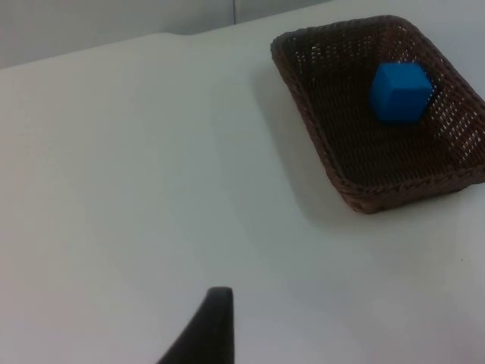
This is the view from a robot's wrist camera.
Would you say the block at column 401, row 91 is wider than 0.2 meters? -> no
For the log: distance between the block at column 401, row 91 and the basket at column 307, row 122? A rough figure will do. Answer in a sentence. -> The distance separating the block at column 401, row 91 and the basket at column 307, row 122 is roughly 0.12 meters.
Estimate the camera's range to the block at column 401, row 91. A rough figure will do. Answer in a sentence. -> From the viewpoint of this photo, the block at column 401, row 91 is 0.53 meters away.
